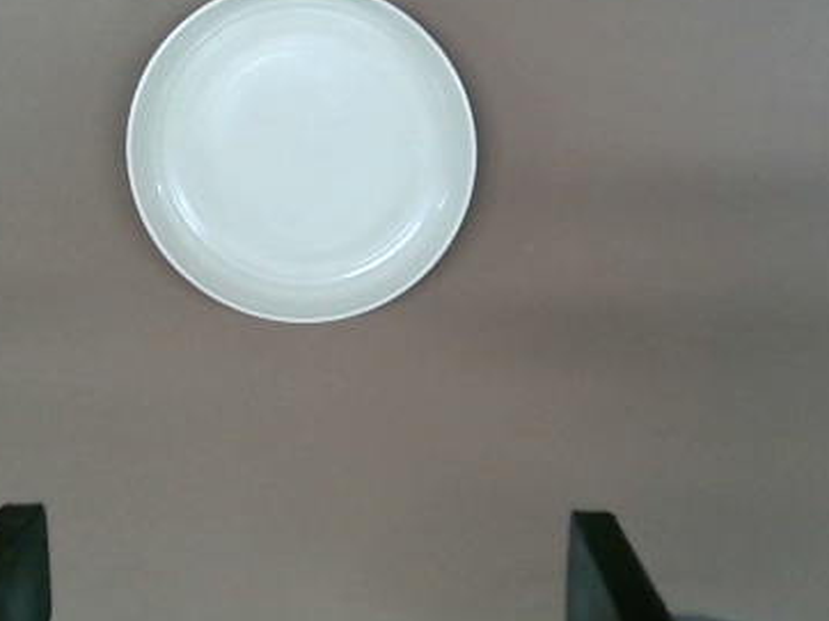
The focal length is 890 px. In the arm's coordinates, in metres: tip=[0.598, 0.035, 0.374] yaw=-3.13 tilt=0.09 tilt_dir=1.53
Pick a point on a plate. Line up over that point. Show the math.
Plate: pixel (301, 145)
Going straight down, the gripper lands at: (352, 181)
Offset right in the image ≈ -0.030 m
Offset up in the image ≈ 0.022 m
Image right, in the arm's axes = (cos(yaw), sin(yaw)) = (cos(-3.13), sin(-3.13)) = (-1.000, -0.012)
Image up, in the arm's axes = (-sin(yaw), cos(yaw)) = (0.012, -1.000)
Move = offset right × image right + offset up × image up = -0.030 × (-1.000, -0.012) + 0.022 × (0.012, -1.000) = (0.030, -0.022) m
Target = tip + move = (0.598, 0.035) + (0.030, -0.022) = (0.628, 0.013) m
Distance to move = √(0.030² + (-0.022)²) = 0.037 m
Lined up to begin with (within 0.02 m)? 0.037 ≥ 0.02, so no
